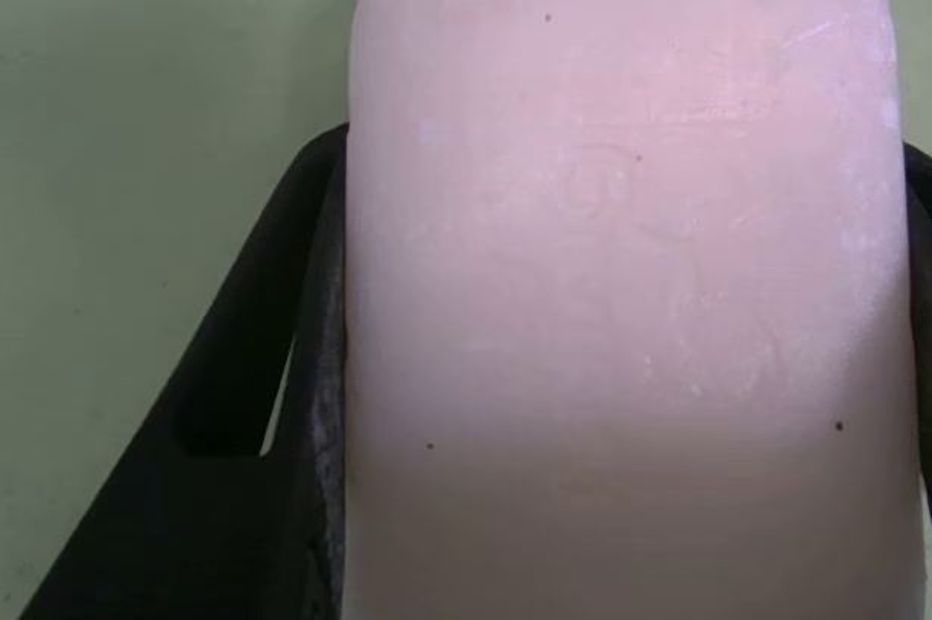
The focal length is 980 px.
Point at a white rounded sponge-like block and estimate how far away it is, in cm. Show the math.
Pixel: (631, 450)
Endpoints: (347, 321), (908, 321)
Size in pixels = 908 - 347 = 561 px
Real size ≈ 6.0 cm
Depth = focal length * real size / size in pixels = 980 * 6.0 / 561 = 10.5 cm
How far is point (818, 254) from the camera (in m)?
0.103
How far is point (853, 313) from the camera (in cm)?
10.2
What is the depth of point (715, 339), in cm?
10.1
